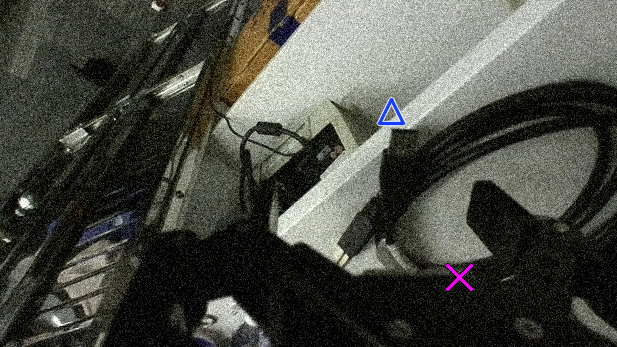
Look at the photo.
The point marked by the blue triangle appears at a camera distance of 22.5 in.
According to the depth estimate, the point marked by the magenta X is 3.7 in from the camera.
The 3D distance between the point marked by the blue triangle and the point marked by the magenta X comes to 19.8 in.
